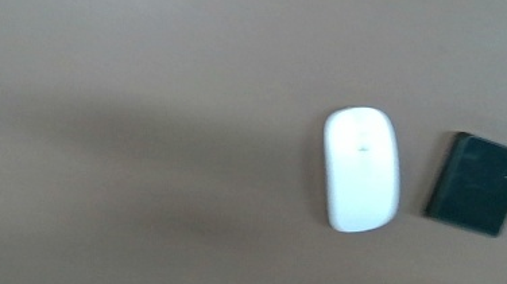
Planning a pinch grasp: is the mouse seen at 359,168 narrower than the 3 centimetres finger gap? -> No
Need the mouse seen at 359,168's length. Measure in cm. Just the number. -> 11.2
How far is the mouse seen at 359,168 from me, looking through this camera, in cm? Just the number. -> 45.3
